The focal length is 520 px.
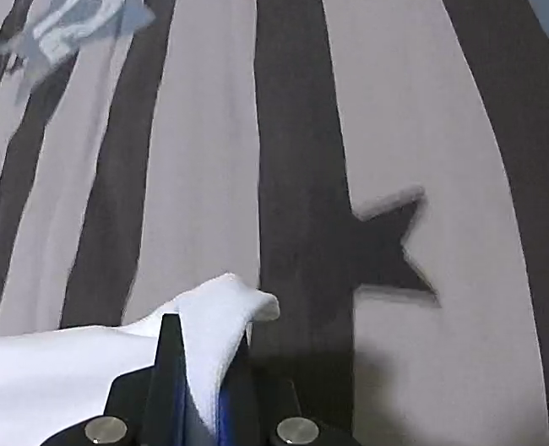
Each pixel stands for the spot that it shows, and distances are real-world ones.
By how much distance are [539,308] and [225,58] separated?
0.678ft

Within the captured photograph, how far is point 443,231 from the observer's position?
180 millimetres

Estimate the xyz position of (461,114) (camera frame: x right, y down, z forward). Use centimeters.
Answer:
(7.6, -4.2, 19.9)

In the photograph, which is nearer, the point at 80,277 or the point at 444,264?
the point at 444,264

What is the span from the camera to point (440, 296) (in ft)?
0.556

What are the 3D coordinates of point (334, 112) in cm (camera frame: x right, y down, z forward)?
(2.7, -4.8, 22.7)

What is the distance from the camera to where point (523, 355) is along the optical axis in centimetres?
14.8

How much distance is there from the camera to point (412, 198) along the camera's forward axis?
19.1 cm

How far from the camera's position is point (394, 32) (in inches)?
9.26

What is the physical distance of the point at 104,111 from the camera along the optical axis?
304 millimetres

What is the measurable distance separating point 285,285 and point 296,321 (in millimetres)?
16

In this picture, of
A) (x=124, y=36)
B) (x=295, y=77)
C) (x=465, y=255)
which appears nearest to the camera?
(x=465, y=255)

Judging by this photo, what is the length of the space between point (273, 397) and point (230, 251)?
12.3 cm

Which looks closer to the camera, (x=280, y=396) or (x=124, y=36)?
(x=280, y=396)

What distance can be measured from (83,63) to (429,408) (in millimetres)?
324

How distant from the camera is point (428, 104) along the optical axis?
0.681 feet

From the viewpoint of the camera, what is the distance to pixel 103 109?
12.12 inches

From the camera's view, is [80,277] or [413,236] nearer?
[413,236]

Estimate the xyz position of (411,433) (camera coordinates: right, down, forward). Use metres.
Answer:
(0.044, 0.066, 0.151)

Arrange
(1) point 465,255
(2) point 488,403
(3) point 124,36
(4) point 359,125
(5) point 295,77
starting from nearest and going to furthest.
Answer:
(2) point 488,403, (1) point 465,255, (4) point 359,125, (5) point 295,77, (3) point 124,36

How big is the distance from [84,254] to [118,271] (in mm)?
29

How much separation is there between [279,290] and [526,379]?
9.6 centimetres

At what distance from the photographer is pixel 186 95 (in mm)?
277
